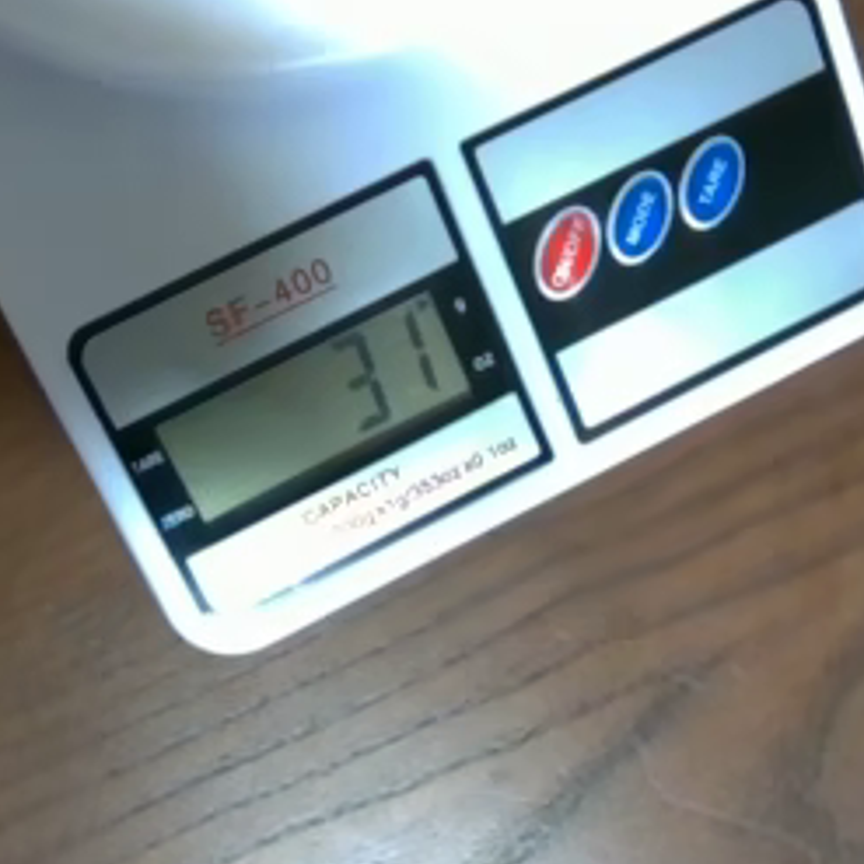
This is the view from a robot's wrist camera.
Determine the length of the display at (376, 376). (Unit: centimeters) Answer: Roughly 5.1 cm.
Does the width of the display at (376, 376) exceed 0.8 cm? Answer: yep
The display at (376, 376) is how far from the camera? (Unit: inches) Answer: 7.6 in from the camera.
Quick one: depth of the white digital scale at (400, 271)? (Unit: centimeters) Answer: It's about 18.9 cm away.
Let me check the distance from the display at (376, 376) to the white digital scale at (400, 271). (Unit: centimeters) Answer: Somewhere around 1.8 cm.
